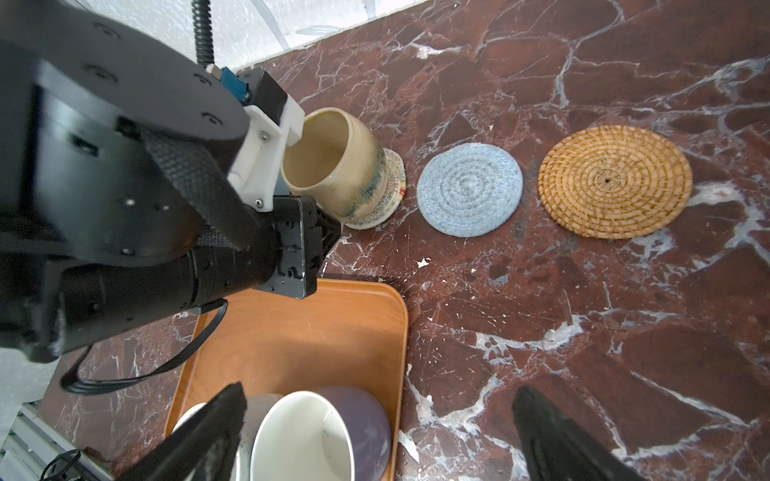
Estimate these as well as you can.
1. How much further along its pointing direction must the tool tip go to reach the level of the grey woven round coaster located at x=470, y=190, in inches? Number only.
8.5
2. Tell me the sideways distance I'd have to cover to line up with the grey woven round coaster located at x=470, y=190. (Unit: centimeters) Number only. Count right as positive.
+10.5
